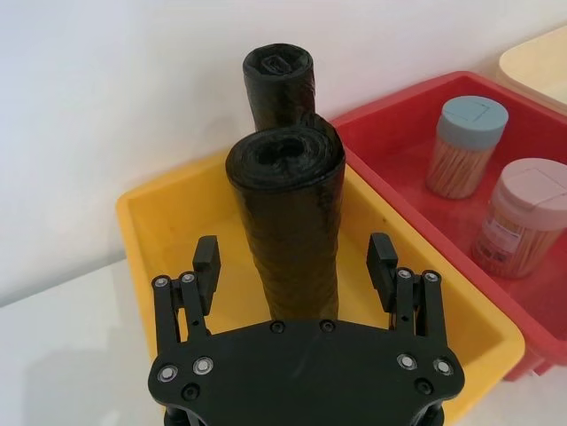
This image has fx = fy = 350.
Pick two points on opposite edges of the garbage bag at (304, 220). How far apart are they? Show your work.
Actual size ≈ 4.8 cm
Edges: (247, 238), (340, 210)
Apparent size = sqrt((340 - 247)^2 + (238 - 210)^2) = 97 px
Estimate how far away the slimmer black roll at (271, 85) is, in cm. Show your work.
Actual size ≈ 4.3 cm
Edges: (246, 90), (314, 79)
Apparent size = sqrt((314 - 246)^2 + (90 - 79)^2) = 69 px
Depth = focal length * actual size / apparent size = 350 * 4.3 / 69 = 21.8 cm
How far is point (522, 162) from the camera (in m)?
0.244
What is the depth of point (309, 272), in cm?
18.7
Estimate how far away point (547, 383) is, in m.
0.232
